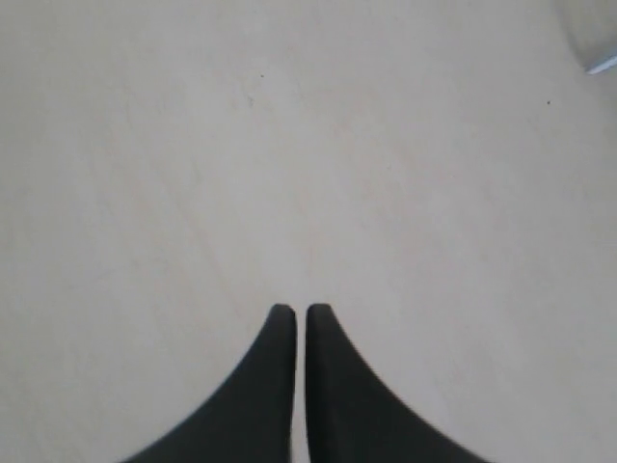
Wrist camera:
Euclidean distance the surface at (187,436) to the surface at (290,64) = 360 mm.
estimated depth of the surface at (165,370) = 344 mm.
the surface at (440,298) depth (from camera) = 377 mm.
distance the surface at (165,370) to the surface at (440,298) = 215 mm.
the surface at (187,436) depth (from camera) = 64 mm.
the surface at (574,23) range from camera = 430 mm.
